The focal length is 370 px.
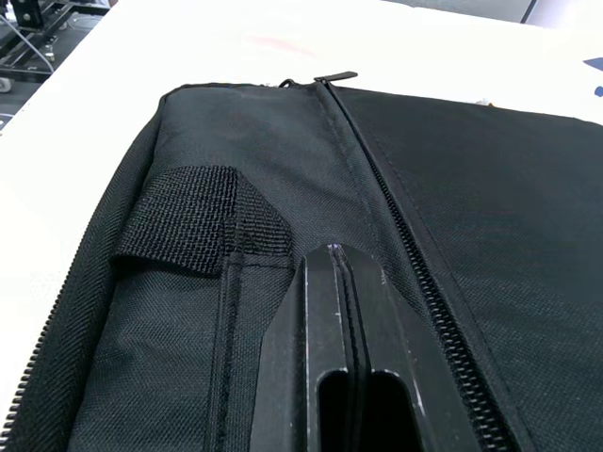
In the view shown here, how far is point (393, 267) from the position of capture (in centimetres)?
10.6

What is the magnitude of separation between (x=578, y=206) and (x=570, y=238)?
0.03 meters

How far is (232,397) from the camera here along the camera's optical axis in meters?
0.08

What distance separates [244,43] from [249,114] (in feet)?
0.77

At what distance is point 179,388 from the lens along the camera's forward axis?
7.9cm

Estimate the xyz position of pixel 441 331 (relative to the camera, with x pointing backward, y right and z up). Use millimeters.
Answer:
(-89, 34, -26)

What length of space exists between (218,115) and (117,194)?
0.07 meters

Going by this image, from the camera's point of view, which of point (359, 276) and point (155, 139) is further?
point (155, 139)

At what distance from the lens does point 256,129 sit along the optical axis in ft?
0.55

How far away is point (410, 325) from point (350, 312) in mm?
11

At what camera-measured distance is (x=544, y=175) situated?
0.569 feet

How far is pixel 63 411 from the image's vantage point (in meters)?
0.08

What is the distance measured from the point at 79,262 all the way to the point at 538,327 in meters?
0.13

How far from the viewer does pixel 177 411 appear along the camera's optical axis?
0.250 ft

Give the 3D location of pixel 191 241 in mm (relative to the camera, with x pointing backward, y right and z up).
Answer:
(-108, -32, -5)

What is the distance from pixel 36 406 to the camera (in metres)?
0.07

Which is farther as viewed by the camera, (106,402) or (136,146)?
(136,146)

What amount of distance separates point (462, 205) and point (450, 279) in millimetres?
48

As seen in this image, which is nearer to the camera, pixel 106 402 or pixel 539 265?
pixel 106 402

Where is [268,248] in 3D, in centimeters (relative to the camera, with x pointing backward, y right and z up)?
(-11.0, -1.0, -0.7)

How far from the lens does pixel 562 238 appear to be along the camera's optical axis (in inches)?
5.30

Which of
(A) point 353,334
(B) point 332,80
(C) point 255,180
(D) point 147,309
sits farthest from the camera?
(B) point 332,80

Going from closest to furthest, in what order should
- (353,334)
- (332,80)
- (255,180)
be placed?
(353,334) < (255,180) < (332,80)
